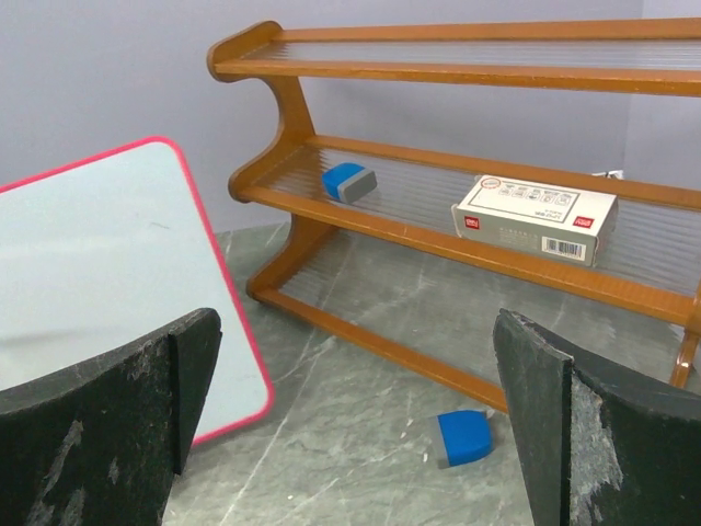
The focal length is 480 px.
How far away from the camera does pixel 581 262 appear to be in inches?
13.61

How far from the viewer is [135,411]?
0.101m

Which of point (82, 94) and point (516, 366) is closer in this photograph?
point (516, 366)

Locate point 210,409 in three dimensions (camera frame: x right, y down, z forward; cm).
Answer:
(-13.8, 14.5, 47.9)

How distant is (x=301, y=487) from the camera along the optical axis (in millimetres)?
442

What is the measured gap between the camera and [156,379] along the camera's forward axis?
0.112 metres

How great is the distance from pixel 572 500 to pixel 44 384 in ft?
0.336

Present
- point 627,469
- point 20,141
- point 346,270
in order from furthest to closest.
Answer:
point 20,141 > point 346,270 > point 627,469

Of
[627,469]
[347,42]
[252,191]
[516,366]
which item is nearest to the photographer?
[627,469]

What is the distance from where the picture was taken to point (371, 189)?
19.87 inches

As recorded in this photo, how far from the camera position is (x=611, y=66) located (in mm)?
300

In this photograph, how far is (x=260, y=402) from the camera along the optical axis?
0.482 meters

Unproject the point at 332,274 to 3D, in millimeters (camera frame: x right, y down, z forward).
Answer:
(-24, 16, 663)

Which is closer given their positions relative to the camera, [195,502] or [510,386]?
[510,386]

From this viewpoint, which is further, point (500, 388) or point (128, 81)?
point (128, 81)

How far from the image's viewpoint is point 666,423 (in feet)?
0.198

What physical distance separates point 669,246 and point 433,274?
29.8 cm

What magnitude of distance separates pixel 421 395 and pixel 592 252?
0.229m

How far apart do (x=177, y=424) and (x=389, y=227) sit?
345 mm

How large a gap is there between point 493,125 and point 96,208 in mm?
510

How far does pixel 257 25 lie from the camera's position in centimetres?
53.8

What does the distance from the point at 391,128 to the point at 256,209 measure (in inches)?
10.29

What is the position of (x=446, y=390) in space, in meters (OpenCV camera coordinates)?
(0.098, 0.129, 0.479)
